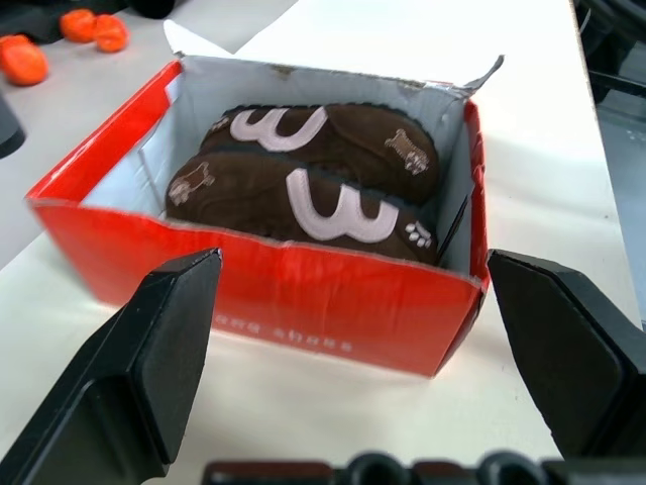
> The box: how wide (centimetres)?
19.3 cm
> I need to know which is nearer the camera, the shoe at (373, 147) or the box.
The box
